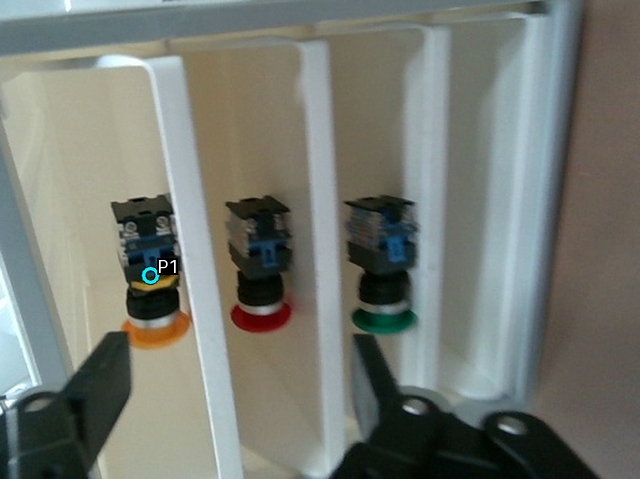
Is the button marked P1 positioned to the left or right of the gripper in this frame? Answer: Left
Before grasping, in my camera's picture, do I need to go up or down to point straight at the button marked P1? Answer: Up
